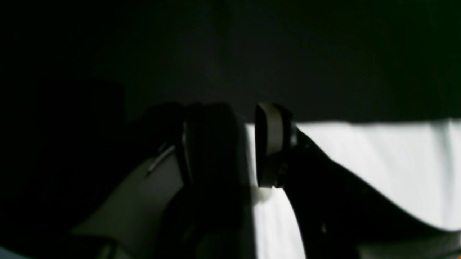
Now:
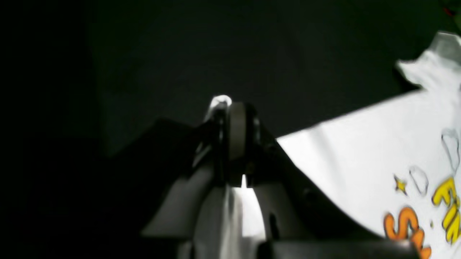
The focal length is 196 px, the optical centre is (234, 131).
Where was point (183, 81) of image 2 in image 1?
[321, 43]
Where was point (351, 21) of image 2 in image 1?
out of view
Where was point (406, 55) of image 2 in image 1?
out of view
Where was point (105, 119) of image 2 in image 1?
[247, 58]
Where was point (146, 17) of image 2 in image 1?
out of view
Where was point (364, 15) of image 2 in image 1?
out of view
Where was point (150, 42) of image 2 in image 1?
out of view
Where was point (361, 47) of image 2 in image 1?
out of view
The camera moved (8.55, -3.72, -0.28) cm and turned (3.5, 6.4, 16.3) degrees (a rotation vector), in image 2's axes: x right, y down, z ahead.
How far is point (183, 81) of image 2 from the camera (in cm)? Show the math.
Match in image 1: (321, 43)
Lens distortion: small
With the camera's turn undone = (321, 43) rotated by (-3.5, -6.4, -16.3) degrees = (270, 43)
Parallax in x = 270 − 183 = 87 px
Pixels from centre = 270 − 234 = 36 px
Depth = (focal length × move right − pixels from centre × move ahead) / parallax = (196 × 8.55 − 36 × (-0.28)) / 87 = (1675.8 − (-10.08)) / 87 = 1685.88 / 87 = 19.4 cm
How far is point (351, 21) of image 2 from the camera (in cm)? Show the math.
Match in image 1: out of view, so can't triangulate
Depth by eye ≈ 31.3 cm
